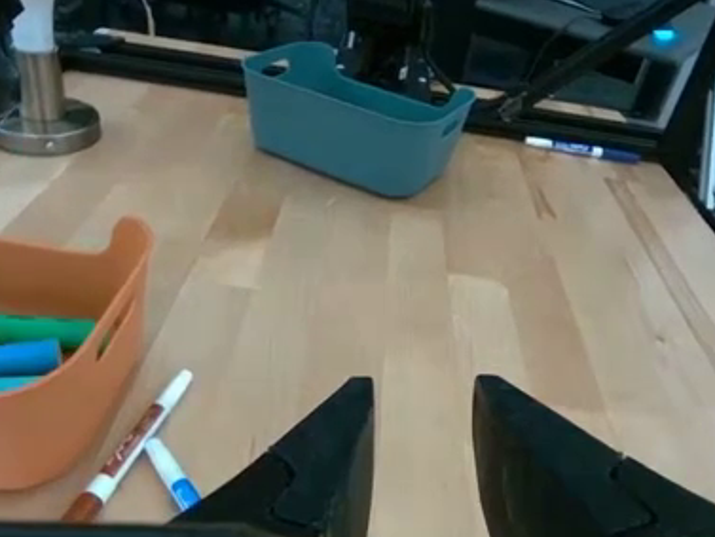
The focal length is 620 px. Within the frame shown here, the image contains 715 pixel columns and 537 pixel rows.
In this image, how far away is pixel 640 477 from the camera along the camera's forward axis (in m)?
0.068

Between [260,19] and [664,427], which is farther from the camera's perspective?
[260,19]

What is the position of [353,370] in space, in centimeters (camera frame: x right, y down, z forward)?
(-0.2, 6.4, 38.0)

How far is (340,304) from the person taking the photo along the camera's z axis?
434 mm

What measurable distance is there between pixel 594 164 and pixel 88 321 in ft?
1.961

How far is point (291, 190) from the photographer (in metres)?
0.562

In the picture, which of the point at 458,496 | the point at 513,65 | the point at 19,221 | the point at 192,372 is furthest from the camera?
the point at 513,65

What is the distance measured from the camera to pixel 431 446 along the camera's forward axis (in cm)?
33.7

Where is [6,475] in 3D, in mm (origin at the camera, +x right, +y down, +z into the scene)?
(-154, 91, 263)

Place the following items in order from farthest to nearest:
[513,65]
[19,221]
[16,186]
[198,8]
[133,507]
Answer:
[198,8]
[513,65]
[16,186]
[19,221]
[133,507]

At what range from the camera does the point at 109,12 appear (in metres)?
2.428

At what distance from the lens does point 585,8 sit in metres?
1.136

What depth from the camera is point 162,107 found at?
684 millimetres

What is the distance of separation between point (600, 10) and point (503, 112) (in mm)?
525

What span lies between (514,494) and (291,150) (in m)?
0.546

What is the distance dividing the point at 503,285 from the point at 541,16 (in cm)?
79.1

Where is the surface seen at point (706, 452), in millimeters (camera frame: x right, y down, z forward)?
(211, 111, 363)

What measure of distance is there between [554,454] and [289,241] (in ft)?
1.400

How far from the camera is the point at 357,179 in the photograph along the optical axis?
0.575 m

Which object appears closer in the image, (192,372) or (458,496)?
(458,496)

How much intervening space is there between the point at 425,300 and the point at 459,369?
73 mm

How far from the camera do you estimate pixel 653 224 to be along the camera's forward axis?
619 millimetres
